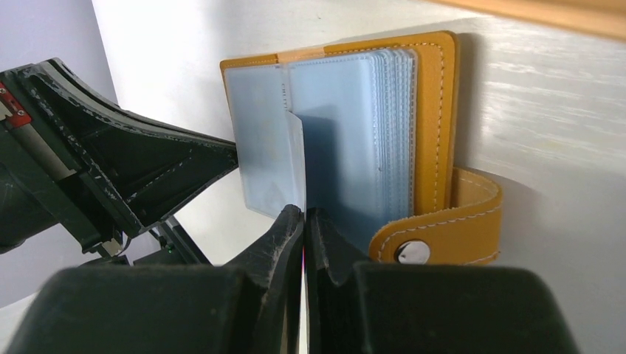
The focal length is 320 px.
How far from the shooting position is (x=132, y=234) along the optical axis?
0.610 feet

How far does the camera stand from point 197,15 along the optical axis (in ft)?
0.76

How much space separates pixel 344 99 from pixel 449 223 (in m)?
0.06

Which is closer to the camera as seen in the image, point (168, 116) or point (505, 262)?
point (505, 262)

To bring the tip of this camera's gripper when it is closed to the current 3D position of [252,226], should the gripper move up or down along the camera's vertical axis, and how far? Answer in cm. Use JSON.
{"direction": "down", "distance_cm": 2.3}

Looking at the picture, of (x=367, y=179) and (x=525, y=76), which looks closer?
(x=525, y=76)

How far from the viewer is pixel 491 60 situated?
9.2 cm

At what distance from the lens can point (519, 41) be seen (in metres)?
0.09

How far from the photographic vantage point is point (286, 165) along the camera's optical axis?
0.18 m

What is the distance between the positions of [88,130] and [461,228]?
179 millimetres

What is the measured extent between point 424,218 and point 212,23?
196mm

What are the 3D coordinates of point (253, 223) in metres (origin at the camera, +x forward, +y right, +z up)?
(0.255, -0.045, -0.038)

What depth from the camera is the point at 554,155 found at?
3.38 inches

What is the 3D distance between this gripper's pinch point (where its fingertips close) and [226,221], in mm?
178

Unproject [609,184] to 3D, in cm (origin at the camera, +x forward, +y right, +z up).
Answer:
(7.9, 7.5, -0.2)

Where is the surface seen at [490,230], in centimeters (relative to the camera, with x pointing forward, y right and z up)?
(9.6, 5.5, -1.7)

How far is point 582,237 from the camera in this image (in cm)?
8.6

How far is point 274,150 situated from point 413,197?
0.307 feet

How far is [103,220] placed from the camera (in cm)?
17.0

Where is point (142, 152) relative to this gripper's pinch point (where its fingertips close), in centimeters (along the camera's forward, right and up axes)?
(3.5, -9.5, 3.2)

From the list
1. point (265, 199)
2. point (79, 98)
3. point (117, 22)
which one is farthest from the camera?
point (117, 22)

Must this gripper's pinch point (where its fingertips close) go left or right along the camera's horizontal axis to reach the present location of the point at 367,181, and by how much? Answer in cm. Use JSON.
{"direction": "right", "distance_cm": 2.4}

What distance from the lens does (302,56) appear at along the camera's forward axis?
0.15 meters

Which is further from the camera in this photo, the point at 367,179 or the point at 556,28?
the point at 367,179

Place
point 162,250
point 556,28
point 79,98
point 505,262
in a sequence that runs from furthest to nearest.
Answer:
point 162,250 → point 79,98 → point 505,262 → point 556,28

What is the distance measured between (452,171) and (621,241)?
45 millimetres

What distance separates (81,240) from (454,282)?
18.8 centimetres
